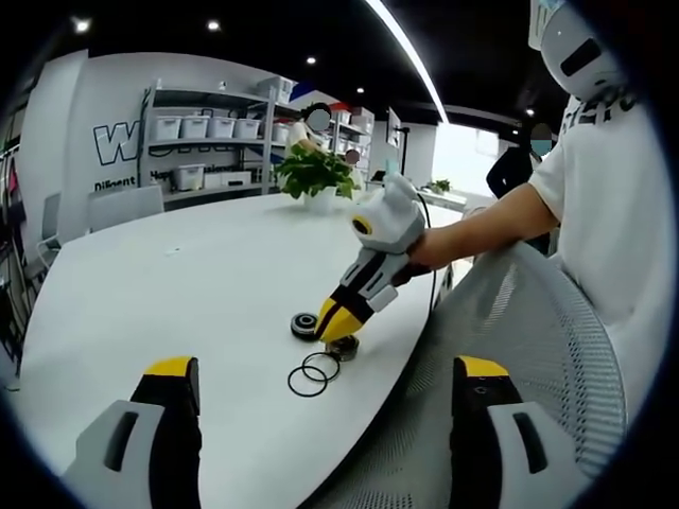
the spot at 348,142 distance from viewpoint: 4.0 m.
